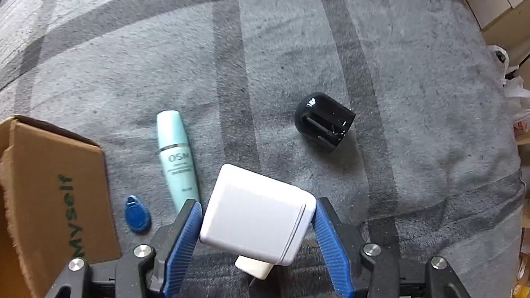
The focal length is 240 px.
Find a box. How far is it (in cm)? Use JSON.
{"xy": [55, 202], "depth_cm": 12.1}
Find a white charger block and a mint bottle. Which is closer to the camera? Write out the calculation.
White charger block: pixel (258, 214), depth ≈ 10.5 cm
Mint bottle: pixel (178, 159), depth ≈ 18.1 cm
Depths: 10.5 < 18.1
Closer: white charger block
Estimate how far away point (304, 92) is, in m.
0.20
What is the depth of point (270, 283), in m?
0.18
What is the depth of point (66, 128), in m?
0.20
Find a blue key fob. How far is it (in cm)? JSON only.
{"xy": [137, 216], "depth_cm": 18.8}
